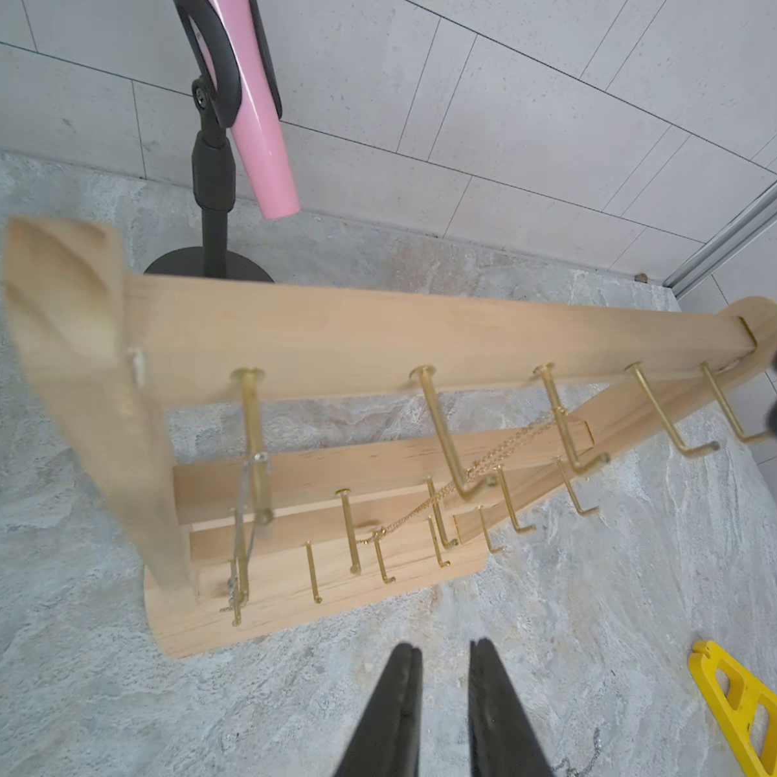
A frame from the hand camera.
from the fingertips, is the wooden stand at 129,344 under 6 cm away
no
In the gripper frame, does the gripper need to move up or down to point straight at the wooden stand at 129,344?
up
